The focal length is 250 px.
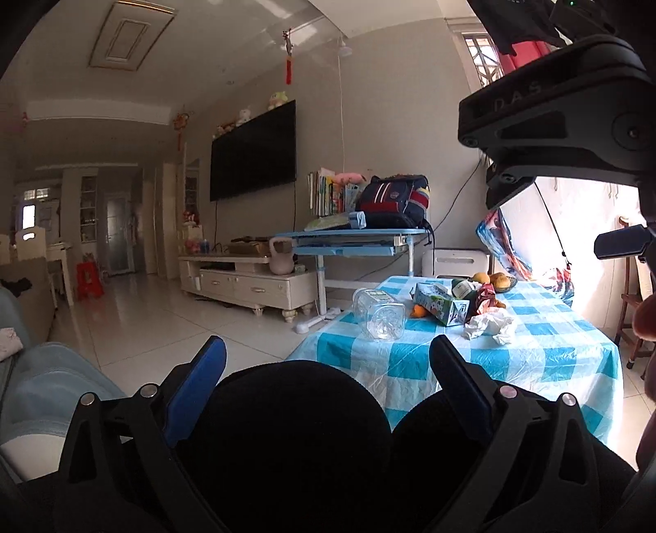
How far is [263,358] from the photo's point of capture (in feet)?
3.741

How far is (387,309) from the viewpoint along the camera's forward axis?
33.8 centimetres

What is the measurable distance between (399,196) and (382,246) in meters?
0.243

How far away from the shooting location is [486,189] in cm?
119.7

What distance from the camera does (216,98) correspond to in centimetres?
233.8

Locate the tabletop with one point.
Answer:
(545, 340)

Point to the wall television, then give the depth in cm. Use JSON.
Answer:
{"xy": [253, 152], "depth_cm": 202.9}

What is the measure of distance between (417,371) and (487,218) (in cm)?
103.4

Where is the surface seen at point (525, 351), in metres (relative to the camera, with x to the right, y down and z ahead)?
(0.256, 0.109, 0.237)

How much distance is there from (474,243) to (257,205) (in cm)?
177.0

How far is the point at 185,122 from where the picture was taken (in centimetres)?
236.9

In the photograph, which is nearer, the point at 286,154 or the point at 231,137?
the point at 286,154

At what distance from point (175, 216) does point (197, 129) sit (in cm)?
151.5

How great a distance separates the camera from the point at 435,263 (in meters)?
1.196

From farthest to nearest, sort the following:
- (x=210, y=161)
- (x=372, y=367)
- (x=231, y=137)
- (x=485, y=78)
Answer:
1. (x=210, y=161)
2. (x=231, y=137)
3. (x=485, y=78)
4. (x=372, y=367)

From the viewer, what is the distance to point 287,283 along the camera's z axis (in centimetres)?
154.9

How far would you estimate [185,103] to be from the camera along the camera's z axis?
2.355 meters

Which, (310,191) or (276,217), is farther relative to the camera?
(276,217)

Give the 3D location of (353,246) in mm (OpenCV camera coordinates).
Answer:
(128, -96, 1194)
